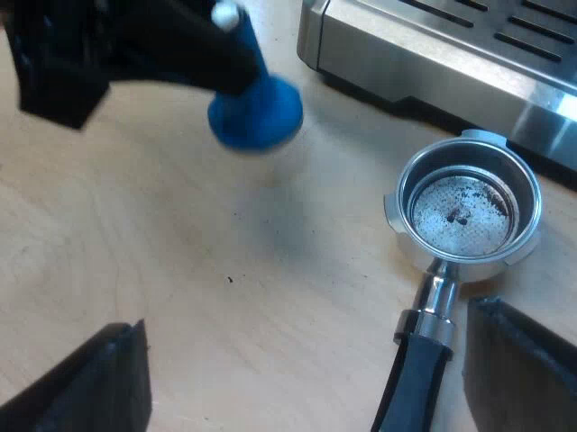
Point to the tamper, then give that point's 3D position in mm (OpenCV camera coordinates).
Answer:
(257, 112), at (-19, -56, 274)

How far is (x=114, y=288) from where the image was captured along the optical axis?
300 mm

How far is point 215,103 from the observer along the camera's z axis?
11.10 inches

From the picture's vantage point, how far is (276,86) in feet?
0.915

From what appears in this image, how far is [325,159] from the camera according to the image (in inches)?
13.06

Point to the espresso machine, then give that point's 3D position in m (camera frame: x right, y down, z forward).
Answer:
(433, 45), at (0.073, -0.097, 0.296)

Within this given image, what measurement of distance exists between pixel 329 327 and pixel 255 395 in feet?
0.161

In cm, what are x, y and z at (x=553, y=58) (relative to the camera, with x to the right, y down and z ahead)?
(13.1, -8.6, 28.5)

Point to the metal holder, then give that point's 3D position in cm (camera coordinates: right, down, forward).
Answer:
(465, 207), at (7.8, -0.9, 25.4)

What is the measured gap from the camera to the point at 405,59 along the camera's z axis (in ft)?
0.995

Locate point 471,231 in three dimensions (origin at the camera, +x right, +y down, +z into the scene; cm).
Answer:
(7.9, 0.3, 24.9)

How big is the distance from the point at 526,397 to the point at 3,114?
1.265 feet

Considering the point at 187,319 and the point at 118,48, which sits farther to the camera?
the point at 187,319

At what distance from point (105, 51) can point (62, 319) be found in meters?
0.155

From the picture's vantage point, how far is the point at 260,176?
330 mm

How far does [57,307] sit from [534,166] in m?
0.275

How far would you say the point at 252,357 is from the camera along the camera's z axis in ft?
0.898

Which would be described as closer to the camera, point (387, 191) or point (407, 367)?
point (407, 367)

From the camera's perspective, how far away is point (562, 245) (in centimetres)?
29.0

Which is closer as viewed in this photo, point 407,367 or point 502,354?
point 502,354
